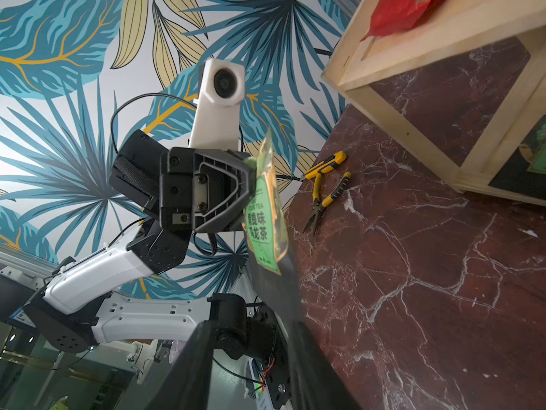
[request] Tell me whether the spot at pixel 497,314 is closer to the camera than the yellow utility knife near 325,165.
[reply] yes
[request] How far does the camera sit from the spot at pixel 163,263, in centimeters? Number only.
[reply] 28.8
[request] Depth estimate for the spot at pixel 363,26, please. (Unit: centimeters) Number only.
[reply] 22.2
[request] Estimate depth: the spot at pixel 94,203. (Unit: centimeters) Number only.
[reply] 58.9
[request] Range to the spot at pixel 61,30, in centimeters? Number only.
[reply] 47.6
